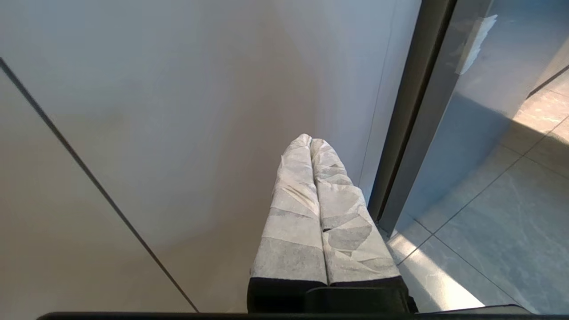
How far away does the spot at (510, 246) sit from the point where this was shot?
35.4 in.
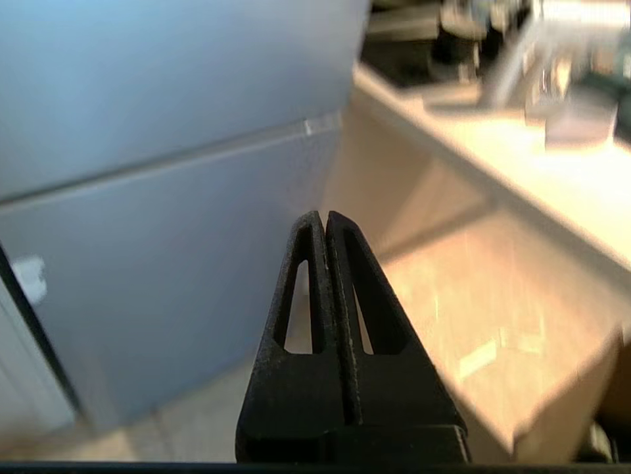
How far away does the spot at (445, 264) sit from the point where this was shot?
66.9 in.
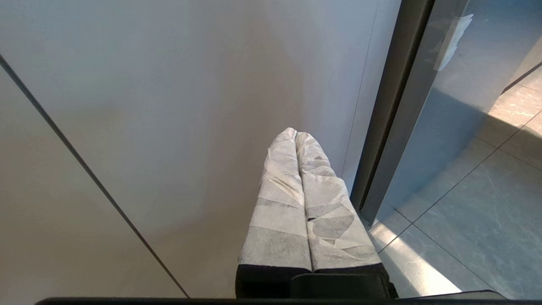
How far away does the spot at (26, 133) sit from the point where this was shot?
9.4 in.
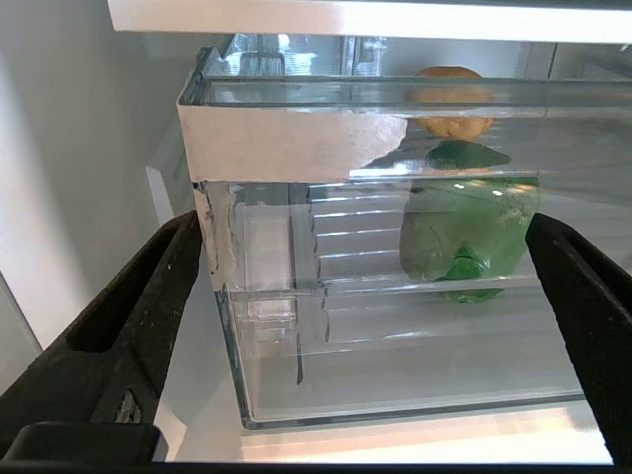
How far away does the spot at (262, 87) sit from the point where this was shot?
4.3 in.
